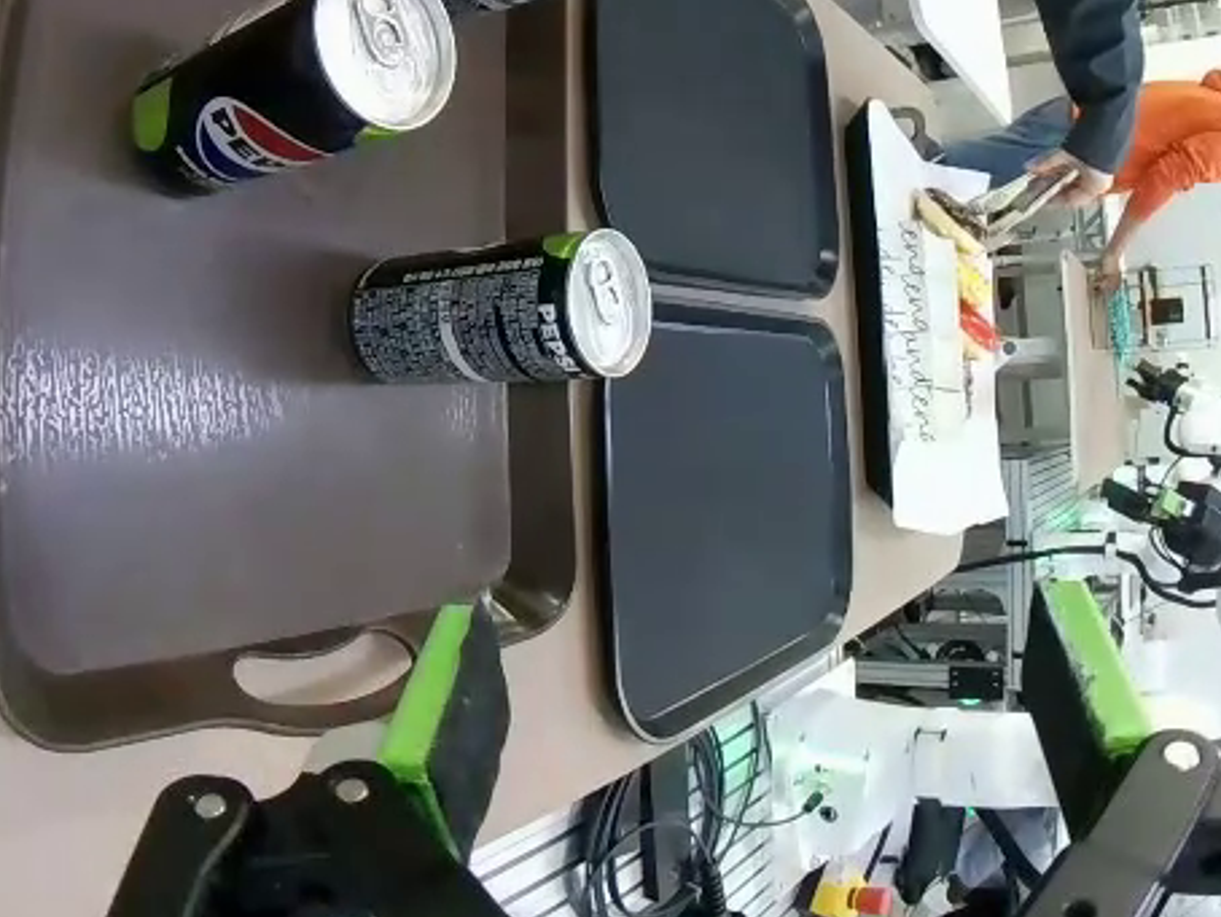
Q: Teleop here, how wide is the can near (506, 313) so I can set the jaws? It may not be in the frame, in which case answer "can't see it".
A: Just about 49 mm.
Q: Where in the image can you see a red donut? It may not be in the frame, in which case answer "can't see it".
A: can't see it
